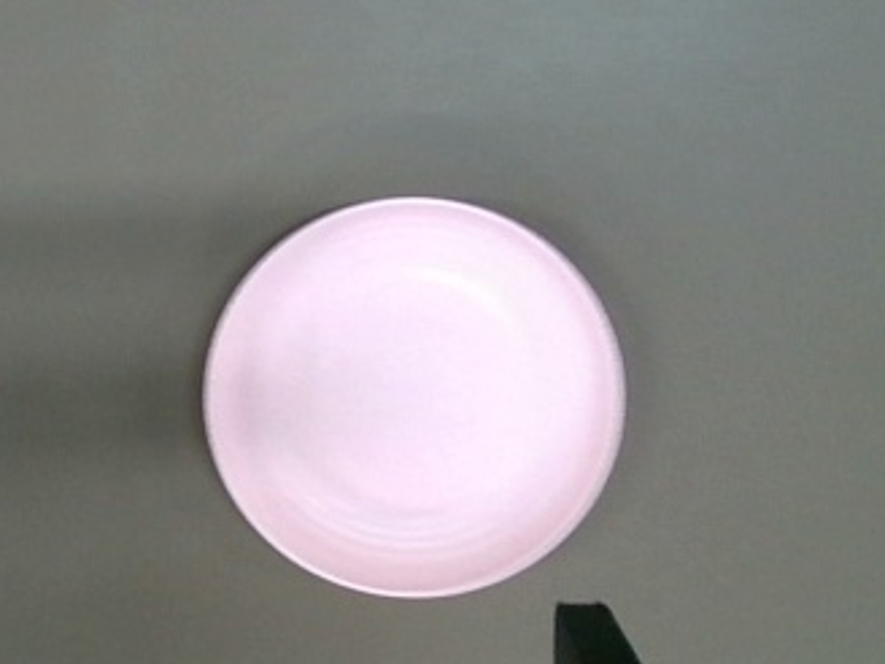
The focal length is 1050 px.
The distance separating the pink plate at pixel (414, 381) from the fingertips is 35.3 centimeters.
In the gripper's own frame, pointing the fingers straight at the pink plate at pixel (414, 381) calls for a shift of 6.1 centimeters to the right and 4.8 centimeters down.
